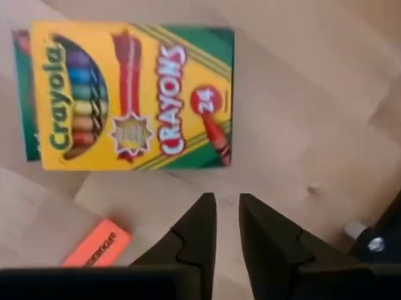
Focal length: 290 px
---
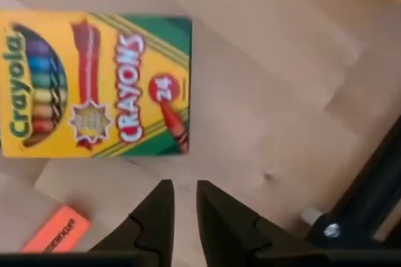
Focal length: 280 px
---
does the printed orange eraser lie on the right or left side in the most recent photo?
Left
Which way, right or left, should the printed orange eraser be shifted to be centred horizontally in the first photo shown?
Right
